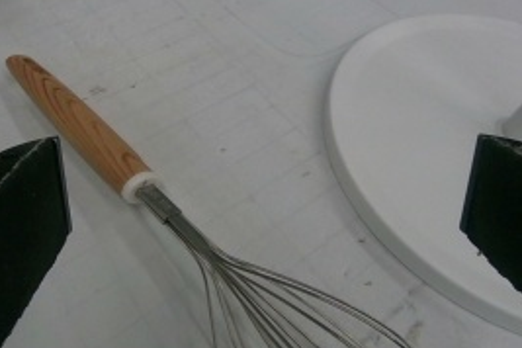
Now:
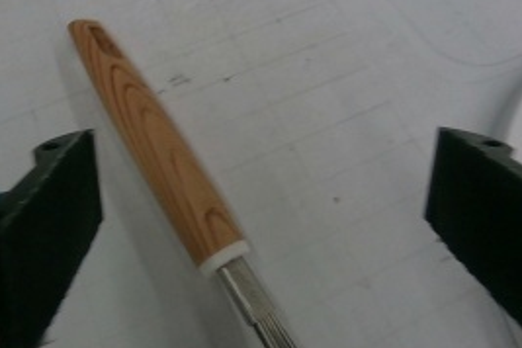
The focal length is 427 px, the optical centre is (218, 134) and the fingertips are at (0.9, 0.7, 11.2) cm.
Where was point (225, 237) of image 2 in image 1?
[138, 168]
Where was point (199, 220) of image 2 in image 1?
[118, 160]
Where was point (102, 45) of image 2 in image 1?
[34, 69]
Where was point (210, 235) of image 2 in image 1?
[127, 168]
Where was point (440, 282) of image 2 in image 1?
[305, 189]
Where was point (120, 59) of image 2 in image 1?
[49, 76]
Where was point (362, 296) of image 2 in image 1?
[250, 207]
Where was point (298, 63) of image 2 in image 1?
[184, 69]
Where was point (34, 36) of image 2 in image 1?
out of view
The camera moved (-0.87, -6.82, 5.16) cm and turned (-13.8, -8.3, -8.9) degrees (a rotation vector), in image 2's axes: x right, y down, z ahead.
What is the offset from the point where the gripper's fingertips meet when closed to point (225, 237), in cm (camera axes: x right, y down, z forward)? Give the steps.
In image 1: (138, 168)
Lens distortion: small
Without the rotation = (138, 168) rotated by (13.8, 8.3, 8.9) degrees = (204, 57)
Disparity in y = 57 − 237 = -180 px
Pixels from centre = 57 − 134 = -77 px
Depth = (focal length × move down − pixels from centre × move ahead) ÷ disparity = (427 × (-6.82) − (-77) × 5.16) ÷ (-180) = (-2912.14 − (-397.32)) ÷ (-180) = -2514.82 ÷ (-180) = 14.0 cm
Right of the camera = (x − centre x) × depth ÷ focal length = (225 − 218) × 14.0 ÷ 427 = 0.2 cm
Down from the camera = (y − centre y) × depth ÷ focal length = (237 − 134) × 14.0 ÷ 427 = 3.4 cm
From the fingertips = (right, down, depth) − fingertips = (0.2, 3.4, 14.0) − (0.9, 0.7, 11.2) = (-0.7, 2.7, 2.8) cm
Is that point where the fingertips would close? no
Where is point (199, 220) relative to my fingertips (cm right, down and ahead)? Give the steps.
In image 1: (118, 160)
Lens distortion: small
Without the rotation = (118, 160) rotated by (13.8, 8.3, 8.9) degrees = (186, 46)
Disparity in y = 46 − 220 = -174 px
Pixels from centre = 46 − 134 = -88 px
Depth = (focal length × move down − pixels from centre × move ahead) ÷ disparity = (427 × (-6.82) − (-88) × 5.16) ÷ (-174) = (-2912.14 − (-454.08)) ÷ (-174) = -2458.06 ÷ (-174) = 14.1 cm
Right of the camera = (x − centre x) × depth ÷ focal length = (199 − 218) × 14.1 ÷ 427 = -0.6 cm
Down from the camera = (y − centre y) × depth ÷ focal length = (220 − 134) × 14.1 ÷ 427 = 2.8 cm
From the fingertips = (right, down, depth) − fingertips = (-0.6, 2.8, 14.1) − (0.9, 0.7, 11.2) = (-1.5, 2.1, 2.9) cm
Is that point where the fingertips would close? no
